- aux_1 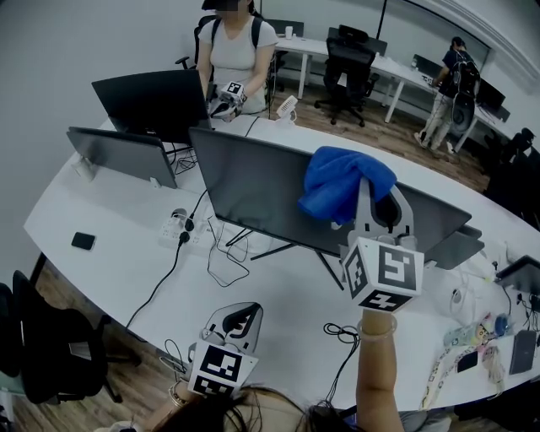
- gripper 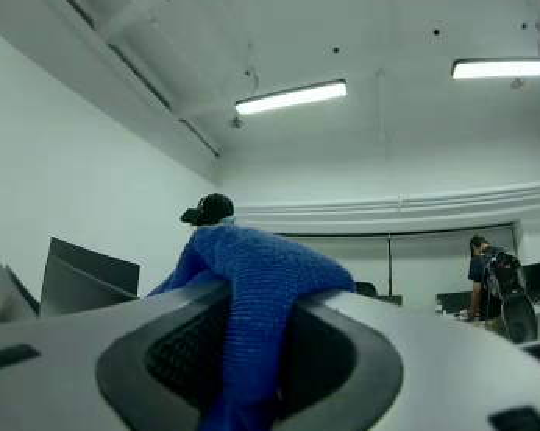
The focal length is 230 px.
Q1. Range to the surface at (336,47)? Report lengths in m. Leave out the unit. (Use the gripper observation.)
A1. 2.05

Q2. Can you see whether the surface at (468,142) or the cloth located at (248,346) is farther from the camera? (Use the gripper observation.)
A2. surface at (468,142)

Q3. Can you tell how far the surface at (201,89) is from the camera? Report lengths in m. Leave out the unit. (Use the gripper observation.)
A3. 2.80

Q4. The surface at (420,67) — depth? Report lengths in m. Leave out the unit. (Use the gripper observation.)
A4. 1.90

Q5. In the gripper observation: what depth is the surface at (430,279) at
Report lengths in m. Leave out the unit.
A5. 2.76

